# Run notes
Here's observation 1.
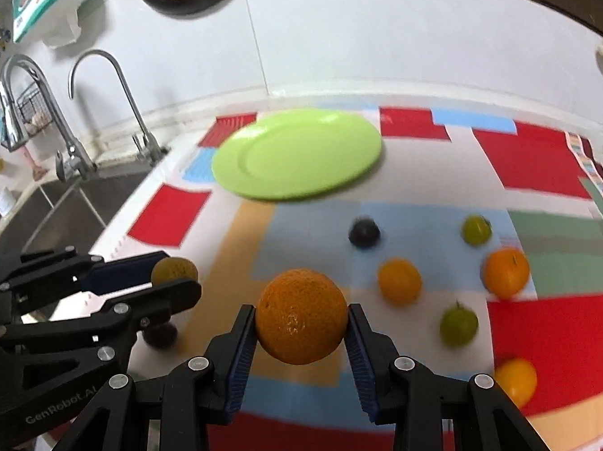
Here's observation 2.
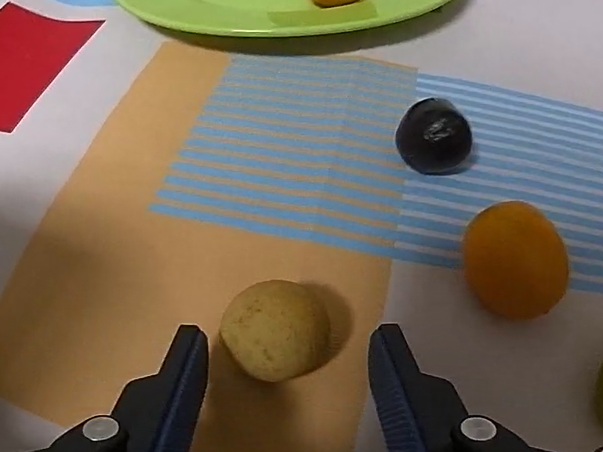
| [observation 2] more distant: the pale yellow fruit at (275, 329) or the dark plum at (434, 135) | The dark plum. |
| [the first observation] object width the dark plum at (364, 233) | 26 millimeters. |
